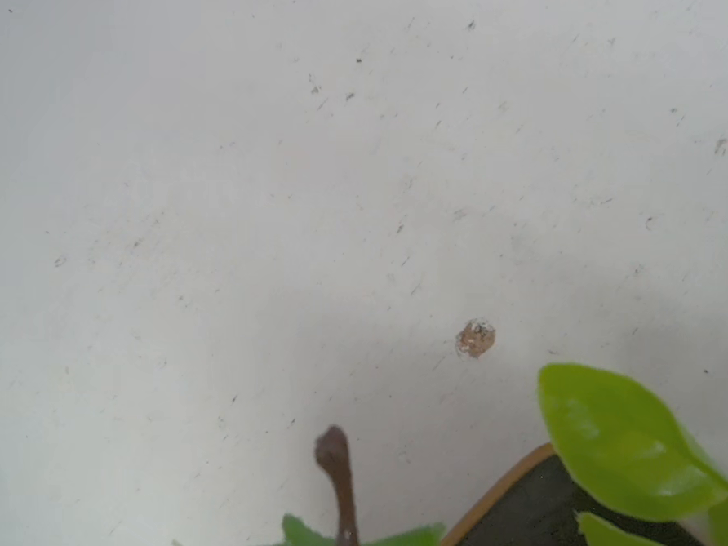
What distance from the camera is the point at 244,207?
202 millimetres

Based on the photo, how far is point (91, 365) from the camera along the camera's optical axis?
0.602ft

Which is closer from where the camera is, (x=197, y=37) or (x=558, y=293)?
(x=558, y=293)

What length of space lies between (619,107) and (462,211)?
0.197 feet

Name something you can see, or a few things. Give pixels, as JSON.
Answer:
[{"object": "leafy twig", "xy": [628, 443]}]

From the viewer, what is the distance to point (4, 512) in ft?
0.544

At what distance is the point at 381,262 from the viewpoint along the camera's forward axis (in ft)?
0.612

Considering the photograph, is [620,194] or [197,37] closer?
[620,194]

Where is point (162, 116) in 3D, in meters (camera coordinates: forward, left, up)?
(0.224, 0.085, 0.061)

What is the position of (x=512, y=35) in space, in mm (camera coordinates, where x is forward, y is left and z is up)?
(216, -52, 80)

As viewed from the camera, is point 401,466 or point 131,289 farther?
point 131,289

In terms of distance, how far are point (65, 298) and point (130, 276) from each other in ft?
0.090

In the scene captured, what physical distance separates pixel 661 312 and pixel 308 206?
112 mm

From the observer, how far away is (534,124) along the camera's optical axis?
0.200 meters

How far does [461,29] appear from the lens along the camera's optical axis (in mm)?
220

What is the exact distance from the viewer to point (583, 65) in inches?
8.15

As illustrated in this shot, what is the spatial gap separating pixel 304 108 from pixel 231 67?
41mm

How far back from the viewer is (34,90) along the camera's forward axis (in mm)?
242
